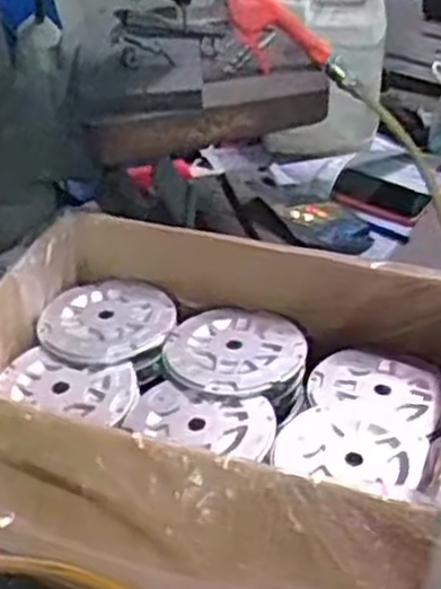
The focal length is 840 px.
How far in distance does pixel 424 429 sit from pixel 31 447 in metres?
0.339

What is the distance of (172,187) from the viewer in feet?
3.571

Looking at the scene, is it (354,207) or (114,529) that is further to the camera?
(354,207)

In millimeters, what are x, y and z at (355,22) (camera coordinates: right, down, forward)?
(190, -380, 1197)

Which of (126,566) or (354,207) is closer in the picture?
(126,566)

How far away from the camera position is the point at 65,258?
0.908 m

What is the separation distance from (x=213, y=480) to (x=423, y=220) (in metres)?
0.670

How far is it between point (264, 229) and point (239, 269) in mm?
274

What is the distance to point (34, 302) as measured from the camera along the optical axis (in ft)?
2.804

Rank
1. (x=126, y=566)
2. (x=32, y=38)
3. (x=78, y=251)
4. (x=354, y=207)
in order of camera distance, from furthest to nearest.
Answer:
(x=354, y=207) → (x=32, y=38) → (x=78, y=251) → (x=126, y=566)

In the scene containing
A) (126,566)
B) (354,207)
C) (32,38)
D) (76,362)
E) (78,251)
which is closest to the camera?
(126,566)

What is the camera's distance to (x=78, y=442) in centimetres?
66.6

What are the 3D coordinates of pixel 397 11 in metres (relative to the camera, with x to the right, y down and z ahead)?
(0.437, -0.694, 2.110)

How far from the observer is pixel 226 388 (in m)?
0.772

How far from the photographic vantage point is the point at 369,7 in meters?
1.184

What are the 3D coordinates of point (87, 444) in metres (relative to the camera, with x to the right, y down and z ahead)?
(-0.106, 0.119, 0.664)

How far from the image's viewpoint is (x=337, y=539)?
592mm

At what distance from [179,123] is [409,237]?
46.4 cm

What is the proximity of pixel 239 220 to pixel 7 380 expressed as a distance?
41.7 centimetres

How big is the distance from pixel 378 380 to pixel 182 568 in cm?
27.0

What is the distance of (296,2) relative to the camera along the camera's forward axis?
47.69 inches

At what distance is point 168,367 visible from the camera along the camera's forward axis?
0.809 m
